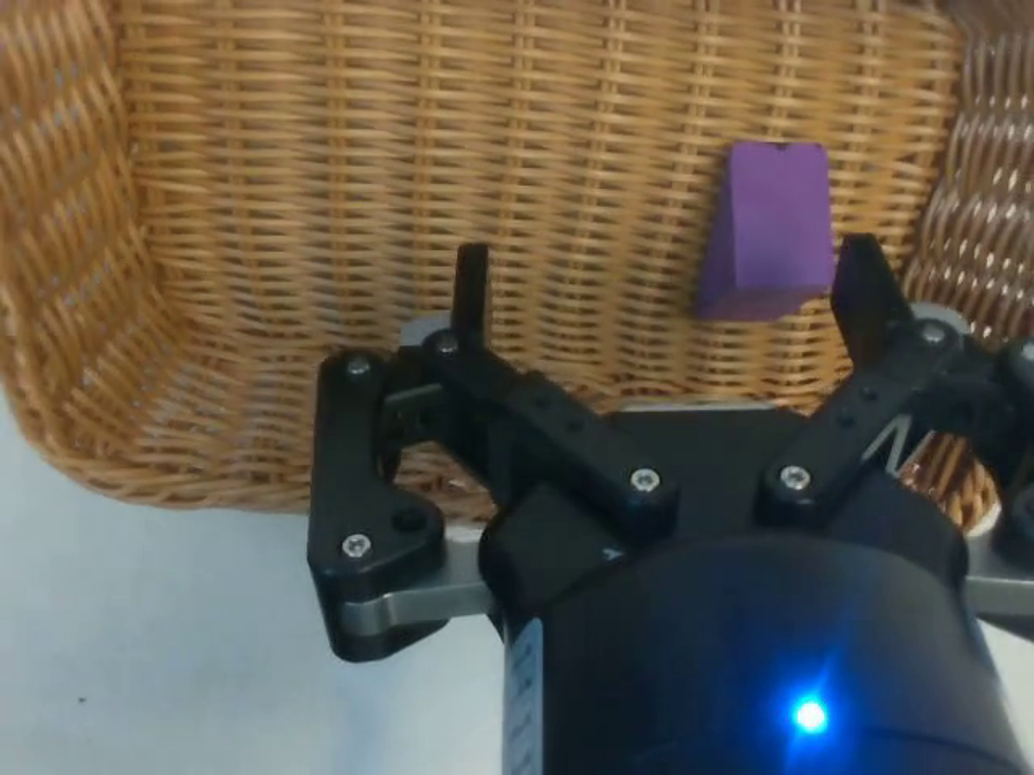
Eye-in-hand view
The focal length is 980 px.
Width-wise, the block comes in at 3.4 cm.
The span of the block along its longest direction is 5.5 cm.
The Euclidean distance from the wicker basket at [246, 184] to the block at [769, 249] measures 15.5 cm.
